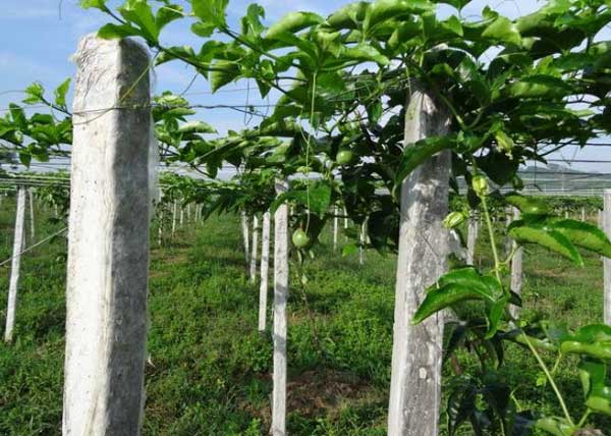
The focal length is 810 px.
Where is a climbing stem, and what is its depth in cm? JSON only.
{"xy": [549, 379], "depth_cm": 143.1}
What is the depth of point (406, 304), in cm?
157.4
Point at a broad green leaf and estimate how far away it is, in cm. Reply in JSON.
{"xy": [447, 298], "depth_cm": 135.8}
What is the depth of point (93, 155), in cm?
144.1
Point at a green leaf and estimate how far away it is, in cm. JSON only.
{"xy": [457, 291], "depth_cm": 135.2}
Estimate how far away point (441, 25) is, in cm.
136.8
